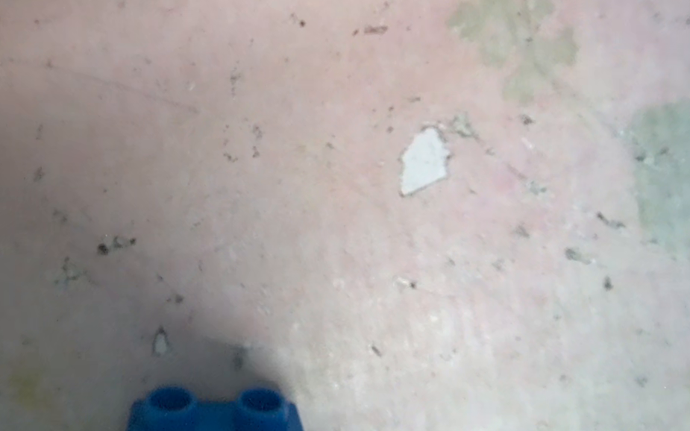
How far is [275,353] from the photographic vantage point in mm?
101

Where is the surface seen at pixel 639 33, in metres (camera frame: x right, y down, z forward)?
(0.055, -0.034, 0.115)

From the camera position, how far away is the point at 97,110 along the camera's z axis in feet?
0.262

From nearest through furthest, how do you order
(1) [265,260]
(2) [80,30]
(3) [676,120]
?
(2) [80,30] < (1) [265,260] < (3) [676,120]

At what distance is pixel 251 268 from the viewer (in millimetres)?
96

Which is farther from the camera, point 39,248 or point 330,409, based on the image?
point 330,409

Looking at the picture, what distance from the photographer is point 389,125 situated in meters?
0.100

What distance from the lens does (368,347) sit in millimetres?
108

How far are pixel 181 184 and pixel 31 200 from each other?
2.7 centimetres

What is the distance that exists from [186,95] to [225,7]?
1.6 cm

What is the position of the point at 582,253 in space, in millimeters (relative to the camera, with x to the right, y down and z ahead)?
(46, 7, 121)

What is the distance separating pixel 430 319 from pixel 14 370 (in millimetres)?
82

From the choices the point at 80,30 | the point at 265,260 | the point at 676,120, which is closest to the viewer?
the point at 80,30

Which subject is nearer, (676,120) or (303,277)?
(303,277)

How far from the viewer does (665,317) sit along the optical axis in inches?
5.18

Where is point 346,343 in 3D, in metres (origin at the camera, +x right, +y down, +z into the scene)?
(-0.001, 0.024, 0.106)

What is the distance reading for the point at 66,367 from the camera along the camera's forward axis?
0.086m

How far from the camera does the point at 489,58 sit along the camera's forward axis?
0.344 feet

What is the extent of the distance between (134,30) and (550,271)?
0.310 feet

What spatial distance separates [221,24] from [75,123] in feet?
0.101

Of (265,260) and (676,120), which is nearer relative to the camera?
(265,260)

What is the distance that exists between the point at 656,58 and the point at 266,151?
0.081 metres

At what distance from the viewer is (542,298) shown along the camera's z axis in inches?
4.72
